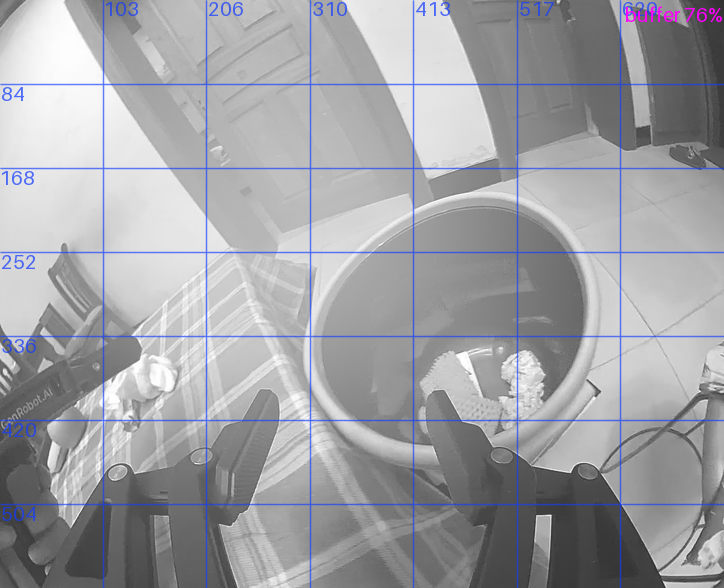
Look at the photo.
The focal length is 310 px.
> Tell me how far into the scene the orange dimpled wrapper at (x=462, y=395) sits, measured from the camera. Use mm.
345 mm
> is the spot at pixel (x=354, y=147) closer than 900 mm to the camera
No
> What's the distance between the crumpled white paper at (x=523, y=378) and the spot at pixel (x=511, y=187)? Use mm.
1149 mm
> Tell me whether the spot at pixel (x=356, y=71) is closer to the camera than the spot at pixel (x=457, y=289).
No
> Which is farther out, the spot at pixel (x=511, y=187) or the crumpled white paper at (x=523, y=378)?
The spot at pixel (x=511, y=187)
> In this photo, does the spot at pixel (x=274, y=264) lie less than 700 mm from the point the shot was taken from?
Yes
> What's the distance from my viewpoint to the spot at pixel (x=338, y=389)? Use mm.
246 mm
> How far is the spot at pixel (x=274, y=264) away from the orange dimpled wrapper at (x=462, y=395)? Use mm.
380 mm
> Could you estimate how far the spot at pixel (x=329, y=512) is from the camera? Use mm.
128 mm
